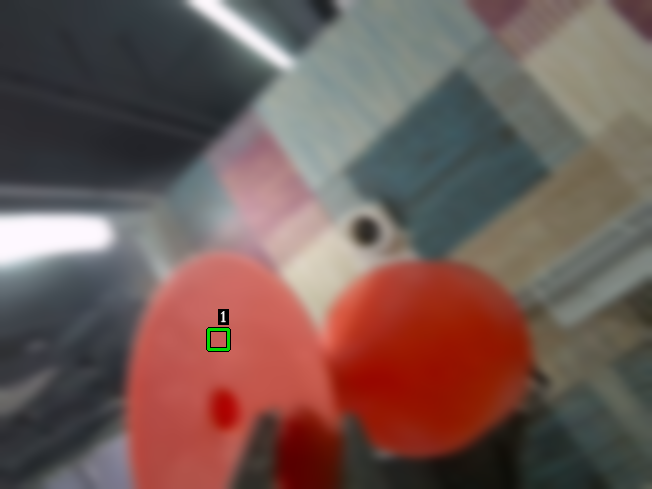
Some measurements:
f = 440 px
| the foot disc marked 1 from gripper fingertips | 3 centimeters |
